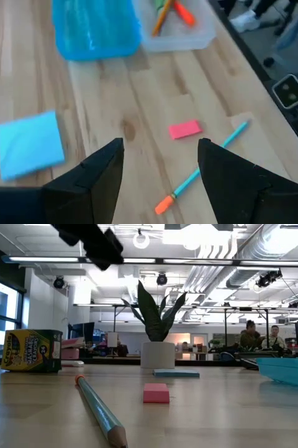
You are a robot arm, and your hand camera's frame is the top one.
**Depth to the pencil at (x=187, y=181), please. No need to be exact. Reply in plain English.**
Somewhere near 27 cm.

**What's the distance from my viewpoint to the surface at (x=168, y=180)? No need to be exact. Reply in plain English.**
Its depth is about 27 cm.

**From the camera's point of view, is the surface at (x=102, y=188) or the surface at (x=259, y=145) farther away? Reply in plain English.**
The surface at (x=259, y=145) is deeper.

